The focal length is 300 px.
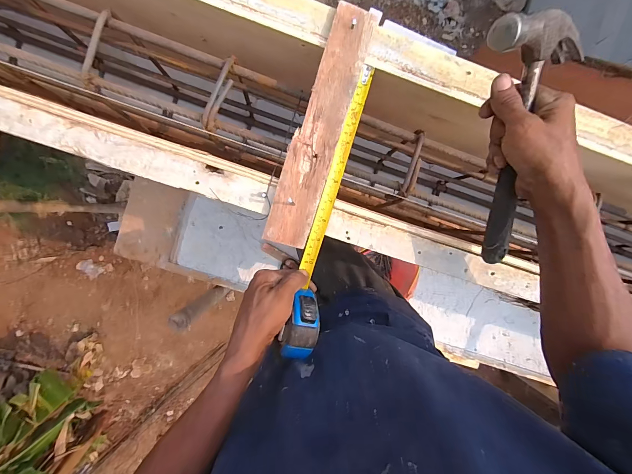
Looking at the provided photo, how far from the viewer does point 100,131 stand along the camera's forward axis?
0.355 m

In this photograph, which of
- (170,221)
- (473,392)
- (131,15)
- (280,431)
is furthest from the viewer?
(170,221)

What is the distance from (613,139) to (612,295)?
0.266 meters

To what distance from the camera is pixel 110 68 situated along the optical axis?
1.937ft

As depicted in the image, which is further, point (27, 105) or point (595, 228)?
point (27, 105)

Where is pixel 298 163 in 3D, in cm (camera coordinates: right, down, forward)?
(-2.1, -8.8, 36.2)

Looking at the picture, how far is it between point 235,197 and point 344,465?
29.2 cm

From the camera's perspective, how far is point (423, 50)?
37.4cm

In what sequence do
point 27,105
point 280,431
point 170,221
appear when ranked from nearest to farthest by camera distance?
point 280,431 < point 27,105 < point 170,221

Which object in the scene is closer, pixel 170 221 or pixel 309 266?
pixel 309 266

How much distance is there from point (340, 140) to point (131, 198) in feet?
3.769

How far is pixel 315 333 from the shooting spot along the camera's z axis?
33.7 cm

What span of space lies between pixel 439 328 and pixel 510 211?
1161 mm

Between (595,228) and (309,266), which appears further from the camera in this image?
(309,266)

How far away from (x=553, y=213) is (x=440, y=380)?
190mm

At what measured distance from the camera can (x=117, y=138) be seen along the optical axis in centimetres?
35.4

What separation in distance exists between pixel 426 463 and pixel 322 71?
39.0 cm

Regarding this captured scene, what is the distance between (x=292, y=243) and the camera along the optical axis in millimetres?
365

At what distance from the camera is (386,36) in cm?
37.1

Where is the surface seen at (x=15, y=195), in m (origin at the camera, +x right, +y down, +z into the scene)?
(-1.587, -0.219, 1.584)

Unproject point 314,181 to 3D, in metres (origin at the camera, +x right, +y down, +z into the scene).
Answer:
(-0.002, -0.067, 0.364)

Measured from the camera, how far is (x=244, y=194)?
0.371 meters

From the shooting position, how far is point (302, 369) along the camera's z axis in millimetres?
392
